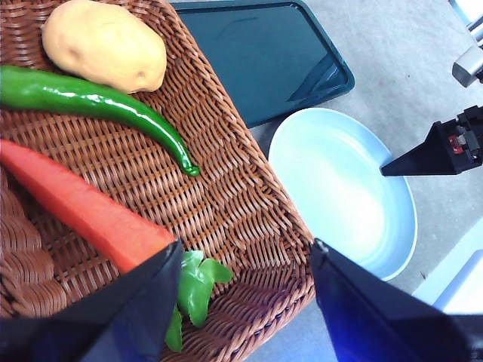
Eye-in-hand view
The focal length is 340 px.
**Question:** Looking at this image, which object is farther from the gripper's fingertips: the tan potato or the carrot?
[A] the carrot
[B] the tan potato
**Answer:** B

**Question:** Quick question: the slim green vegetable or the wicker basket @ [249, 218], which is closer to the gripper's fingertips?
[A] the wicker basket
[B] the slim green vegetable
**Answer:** A

